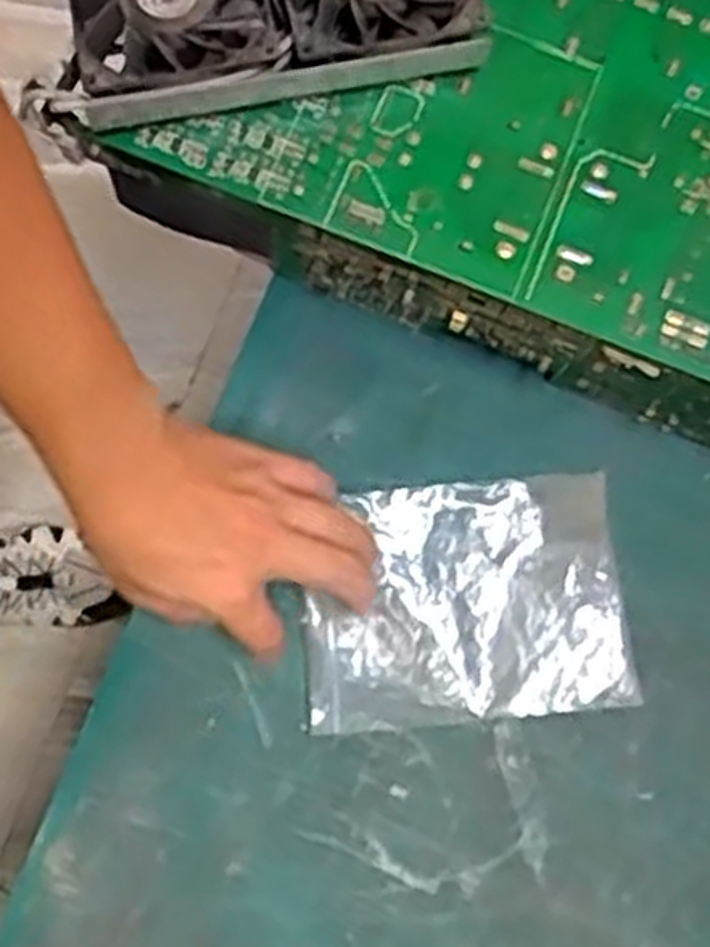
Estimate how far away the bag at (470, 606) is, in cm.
61.7
